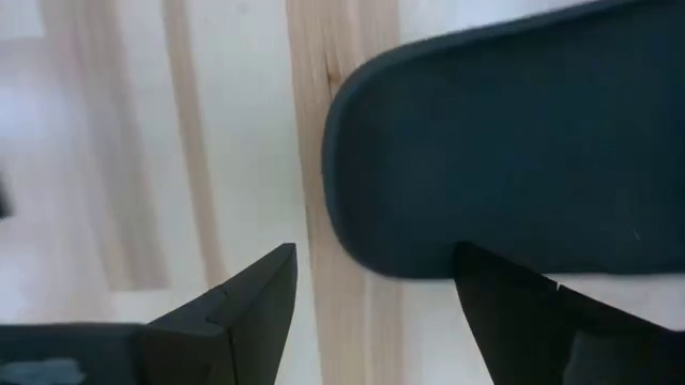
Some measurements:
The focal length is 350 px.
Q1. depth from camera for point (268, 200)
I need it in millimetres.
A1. Around 128 millimetres.

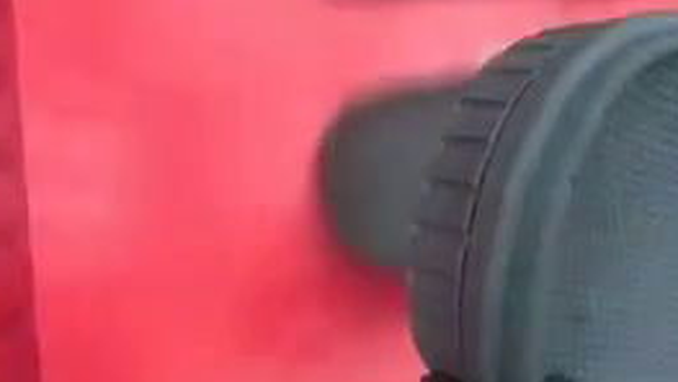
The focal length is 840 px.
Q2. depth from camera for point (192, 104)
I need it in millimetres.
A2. Around 360 millimetres.

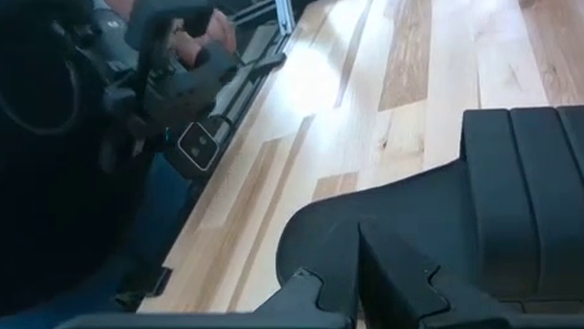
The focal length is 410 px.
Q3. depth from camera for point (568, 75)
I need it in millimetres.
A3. Around 274 millimetres.

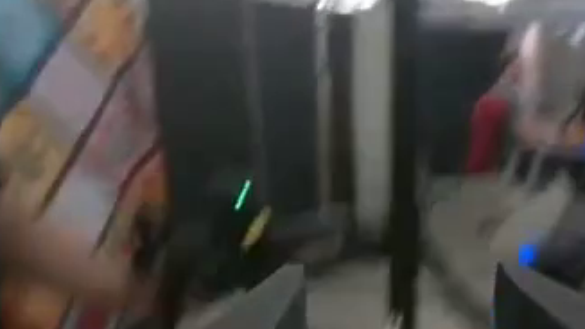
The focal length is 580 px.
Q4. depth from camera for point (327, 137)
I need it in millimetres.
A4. Around 3986 millimetres.

